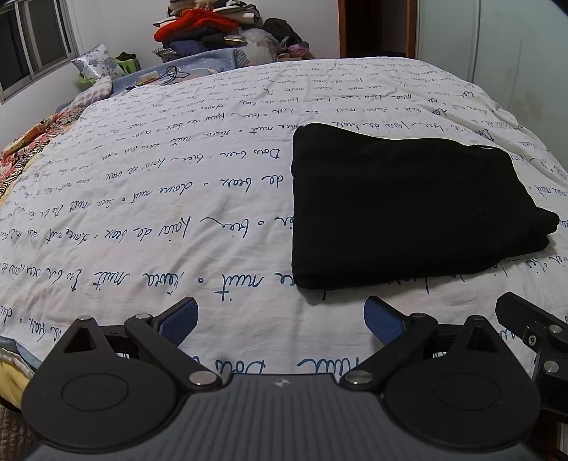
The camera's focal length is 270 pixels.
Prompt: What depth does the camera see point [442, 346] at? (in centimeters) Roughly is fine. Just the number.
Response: 8

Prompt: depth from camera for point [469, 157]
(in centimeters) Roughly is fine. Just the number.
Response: 26

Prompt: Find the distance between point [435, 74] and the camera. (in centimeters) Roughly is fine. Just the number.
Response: 53

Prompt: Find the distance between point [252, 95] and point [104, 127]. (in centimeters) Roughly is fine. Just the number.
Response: 40

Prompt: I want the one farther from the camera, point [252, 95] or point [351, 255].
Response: point [252, 95]

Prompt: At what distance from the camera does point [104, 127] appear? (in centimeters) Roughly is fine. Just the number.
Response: 53

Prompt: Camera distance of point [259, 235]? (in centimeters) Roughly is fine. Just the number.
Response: 24

